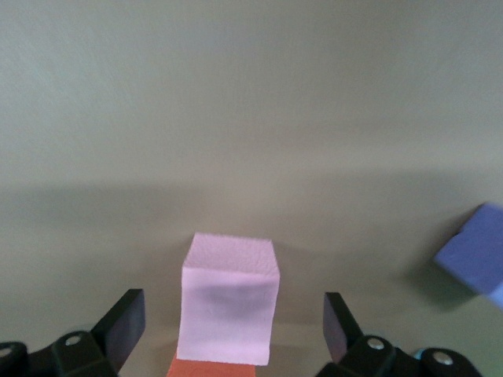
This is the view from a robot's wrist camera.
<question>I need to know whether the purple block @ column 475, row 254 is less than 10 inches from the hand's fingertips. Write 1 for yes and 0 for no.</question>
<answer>1</answer>
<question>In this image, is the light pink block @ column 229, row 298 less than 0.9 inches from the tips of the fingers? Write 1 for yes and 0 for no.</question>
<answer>1</answer>
